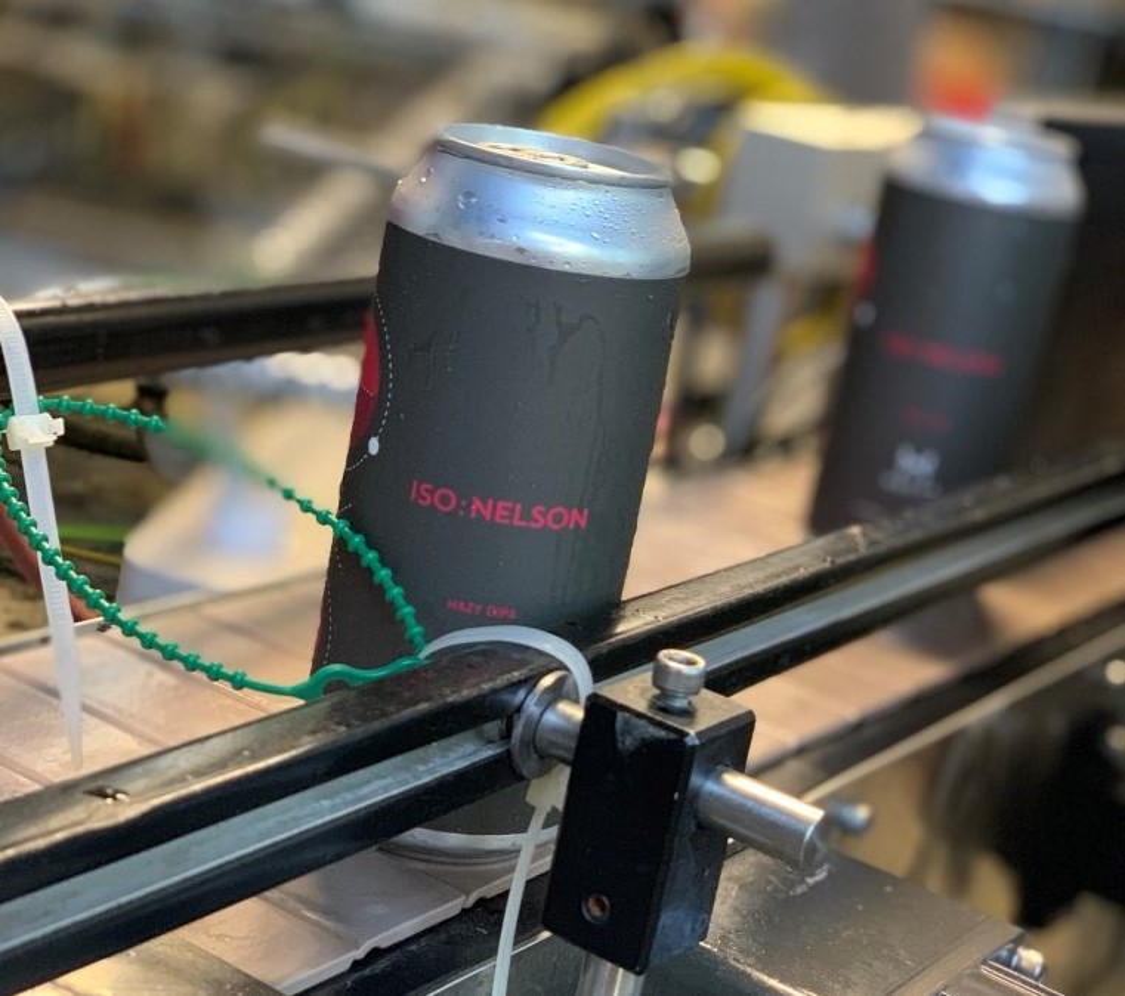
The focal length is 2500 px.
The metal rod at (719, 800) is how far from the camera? Looks like 44.9 centimeters.
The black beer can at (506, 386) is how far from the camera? Looks like 50.5 centimeters.
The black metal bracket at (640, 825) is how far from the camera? Looks like 44.9 centimeters.
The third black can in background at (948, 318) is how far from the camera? Looks like 77.9 centimeters.
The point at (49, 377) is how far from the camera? Looks like 60.0 centimeters.
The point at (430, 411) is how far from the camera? Looks like 51.0 centimeters.
